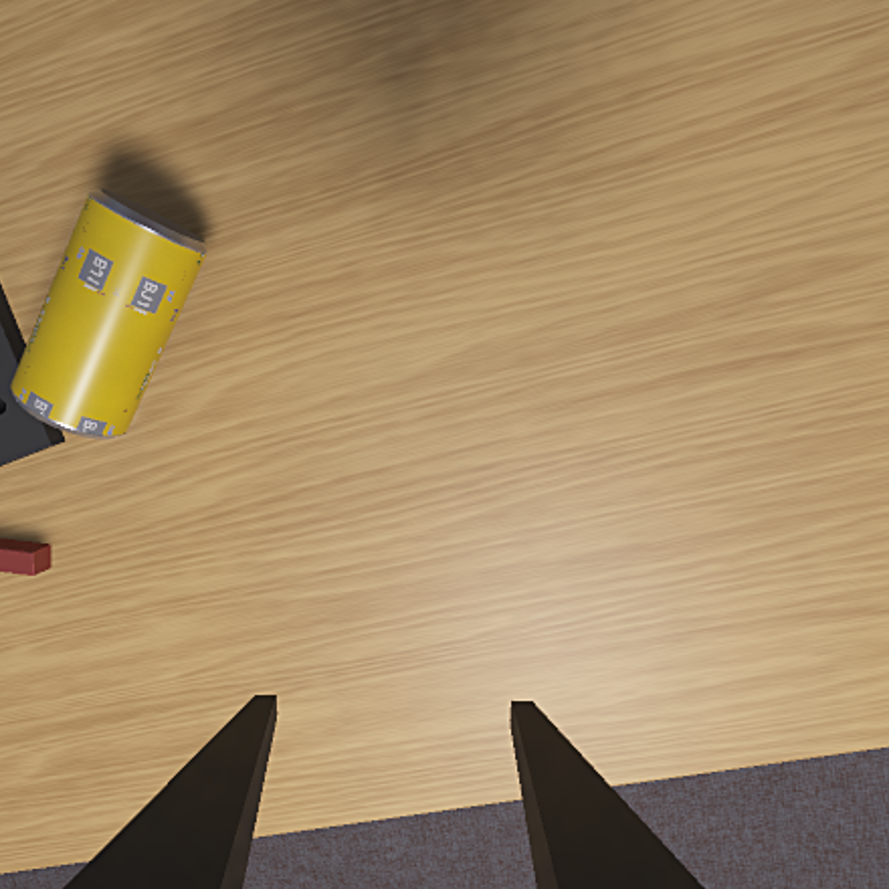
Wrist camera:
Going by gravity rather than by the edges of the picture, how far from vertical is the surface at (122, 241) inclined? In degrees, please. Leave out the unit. 79
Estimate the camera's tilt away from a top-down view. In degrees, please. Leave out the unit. 9
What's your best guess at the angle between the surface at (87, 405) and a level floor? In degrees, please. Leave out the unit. 39
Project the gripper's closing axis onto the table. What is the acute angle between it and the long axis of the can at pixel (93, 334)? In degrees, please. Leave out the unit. 63
